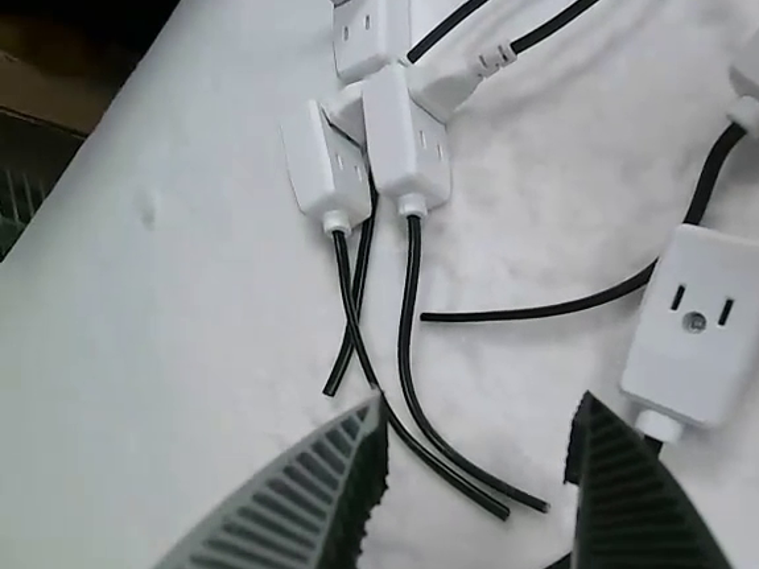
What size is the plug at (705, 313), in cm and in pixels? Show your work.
True size: about 5.5 cm
Endpoints: (653, 437), (738, 239)
Apparent size = sqrt((738 - 653)^2 + (437 - 239)^2) = 215 px
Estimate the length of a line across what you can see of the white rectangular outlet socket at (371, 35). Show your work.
True size: about 3.3 cm
Endpoints: (333, 35), (409, 35)
Apparent size = 409 - 333 = 76 px
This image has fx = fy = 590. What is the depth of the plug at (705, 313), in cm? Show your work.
Distance from the camera = focal length * true size / apparent size = 590 * 5.5 / 215 = 15.1 cm
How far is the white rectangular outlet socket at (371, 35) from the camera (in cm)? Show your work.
Distance from the camera = focal length * true size / apparent size = 590 * 3.3 / 76 = 25.6 cm
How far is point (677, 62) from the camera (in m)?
0.19
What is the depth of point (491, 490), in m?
0.20
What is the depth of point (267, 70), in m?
0.31
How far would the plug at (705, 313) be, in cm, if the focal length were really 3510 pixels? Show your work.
Distance from the camera = focal length * true size / apparent size = 3510 * 5.5 / 215 = 89.8 cm
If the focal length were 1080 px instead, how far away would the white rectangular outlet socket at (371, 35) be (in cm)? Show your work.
Distance from the camera = focal length * true size / apparent size = 1080 * 3.3 / 76 = 46.9 cm
